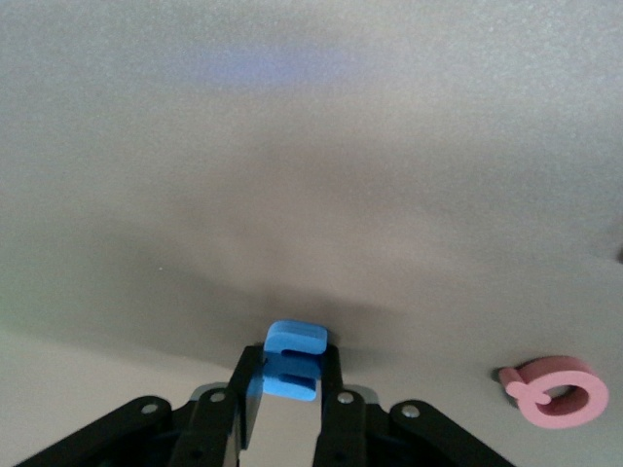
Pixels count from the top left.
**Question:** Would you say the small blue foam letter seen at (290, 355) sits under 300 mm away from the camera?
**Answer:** yes

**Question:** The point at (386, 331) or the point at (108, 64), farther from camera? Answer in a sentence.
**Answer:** That would be the point at (386, 331).

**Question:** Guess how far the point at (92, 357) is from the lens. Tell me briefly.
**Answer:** About 171 mm.

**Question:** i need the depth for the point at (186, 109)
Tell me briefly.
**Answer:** Somewhere near 115 mm.

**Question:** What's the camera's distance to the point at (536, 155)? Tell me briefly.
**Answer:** Somewhere near 110 mm.

